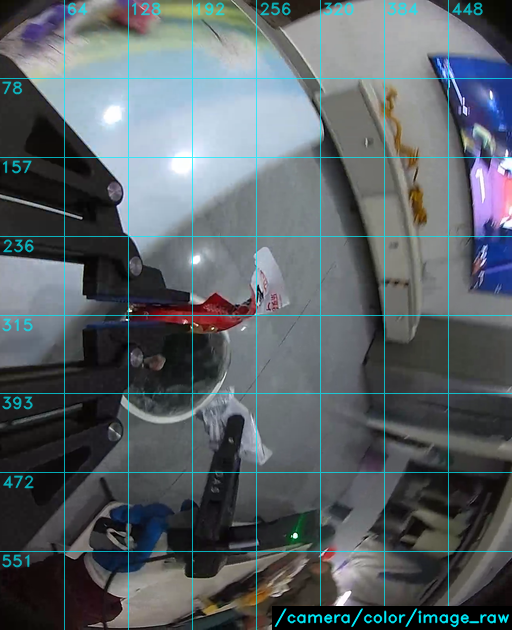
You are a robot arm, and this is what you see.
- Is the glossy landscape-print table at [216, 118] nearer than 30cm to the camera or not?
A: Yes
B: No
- A: Yes
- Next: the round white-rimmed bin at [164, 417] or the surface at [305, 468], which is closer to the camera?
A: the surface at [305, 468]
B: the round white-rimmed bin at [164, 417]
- B: the round white-rimmed bin at [164, 417]
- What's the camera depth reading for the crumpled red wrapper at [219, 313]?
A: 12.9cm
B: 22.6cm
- A: 12.9cm
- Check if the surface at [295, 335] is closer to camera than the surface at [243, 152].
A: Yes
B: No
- B: No
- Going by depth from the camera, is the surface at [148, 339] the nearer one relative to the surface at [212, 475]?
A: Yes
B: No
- A: Yes
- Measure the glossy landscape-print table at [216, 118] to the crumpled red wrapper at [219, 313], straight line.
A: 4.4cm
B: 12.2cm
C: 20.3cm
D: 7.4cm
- C: 20.3cm
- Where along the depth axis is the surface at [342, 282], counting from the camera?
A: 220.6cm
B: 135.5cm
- B: 135.5cm
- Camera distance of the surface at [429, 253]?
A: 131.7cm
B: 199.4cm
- A: 131.7cm
